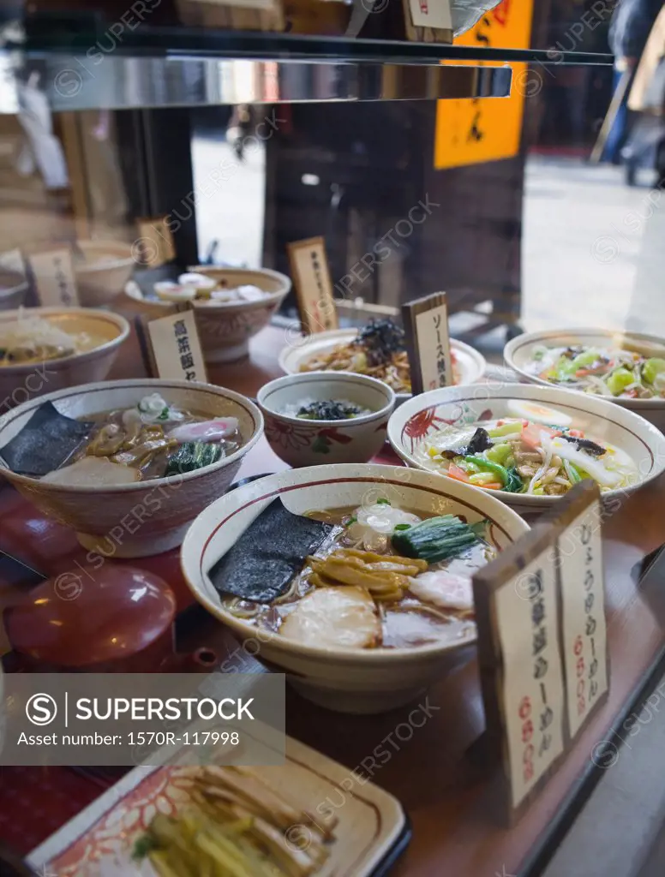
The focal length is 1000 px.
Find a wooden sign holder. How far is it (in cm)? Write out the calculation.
Position in the image: (493, 644)
Edge pixels: (504, 820), (569, 491)
Apparent size = √((569 − 504)² + (820 − 491)²) = 335 px
Physical size ≈ 17.6 cm
Depth = focal length × physical size ÷ apparent size = 1000 × 17.6 ÷ 335 = 52.5 cm
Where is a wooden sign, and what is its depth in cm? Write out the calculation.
Position in the image: (544, 644)
Edge pixels: (512, 823), (573, 488)
Apparent size = √((573 − 512)² + (823 − 488)²) = 341 px
Physical size ≈ 18.6 cm
Depth = focal length × physical size ÷ apparent size = 1000 × 18.6 ÷ 341 = 54.5 cm
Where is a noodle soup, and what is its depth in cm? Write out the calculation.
Position in the image: (376, 581)
Edge pixels: (224, 608), (494, 555)
Apparent size = √((494 − 224)² + (608 − 555)²) = 275 px
Physical size ≈ 17.6 cm
Depth = focal length × physical size ÷ apparent size = 1000 × 17.6 ÷ 275 = 64.0 cm
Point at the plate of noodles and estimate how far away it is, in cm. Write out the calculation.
Position in the image: (374, 356)
Edge pixels: (284, 349), (486, 365)
Apparent size = √((486 − 284)² + (365 − 349)²) = 203 px
Physical size ≈ 22.3 cm
Depth = focal length × physical size ÷ apparent size = 1000 × 22.3 ÷ 203 = 109.9 cm
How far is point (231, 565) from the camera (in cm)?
64.8
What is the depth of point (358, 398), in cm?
94.6
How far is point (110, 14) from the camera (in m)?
0.50
